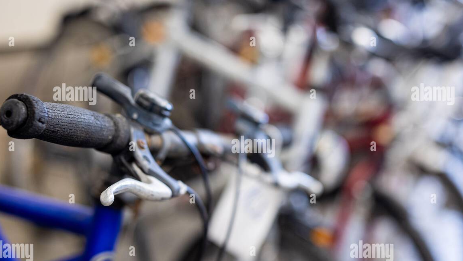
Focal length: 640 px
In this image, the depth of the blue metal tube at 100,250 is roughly seventy-two centimetres.
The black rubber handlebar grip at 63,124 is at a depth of fifty-one centimetres.
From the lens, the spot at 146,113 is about sixty centimetres away.
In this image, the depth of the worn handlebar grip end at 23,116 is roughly forty-eight centimetres.
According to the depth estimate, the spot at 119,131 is fifty-seven centimetres from the camera.
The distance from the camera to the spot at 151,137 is sixty-one centimetres.
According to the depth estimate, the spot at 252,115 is seventy-five centimetres from the camera.
